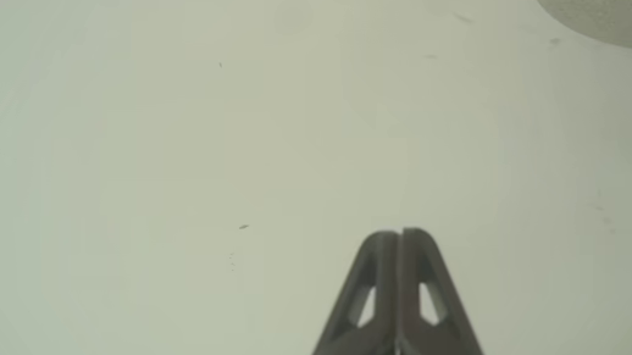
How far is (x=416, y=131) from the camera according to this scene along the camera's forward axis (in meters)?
0.630

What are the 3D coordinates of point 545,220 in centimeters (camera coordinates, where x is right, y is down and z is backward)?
(25.7, 4.5, -63.7)

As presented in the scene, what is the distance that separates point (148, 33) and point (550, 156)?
43.1 cm

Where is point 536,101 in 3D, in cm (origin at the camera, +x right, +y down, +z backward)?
(23.6, -8.4, -62.0)

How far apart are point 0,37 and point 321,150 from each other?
32.1 centimetres

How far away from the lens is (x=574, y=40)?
23.92 inches

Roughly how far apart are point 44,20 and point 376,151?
341 mm

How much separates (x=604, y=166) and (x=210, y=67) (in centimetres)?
43.2

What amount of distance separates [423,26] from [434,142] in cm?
11.9

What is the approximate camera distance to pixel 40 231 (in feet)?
2.168

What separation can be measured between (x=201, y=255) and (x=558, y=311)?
40.6 centimetres

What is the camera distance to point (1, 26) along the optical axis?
632 millimetres

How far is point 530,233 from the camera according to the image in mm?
640

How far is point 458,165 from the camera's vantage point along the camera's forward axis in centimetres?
63.3

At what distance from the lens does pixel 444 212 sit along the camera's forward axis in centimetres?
64.1

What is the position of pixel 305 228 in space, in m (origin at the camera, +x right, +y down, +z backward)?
(-0.010, 0.054, -0.649)

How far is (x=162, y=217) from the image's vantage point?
2.144 feet

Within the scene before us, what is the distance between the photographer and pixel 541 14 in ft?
1.994
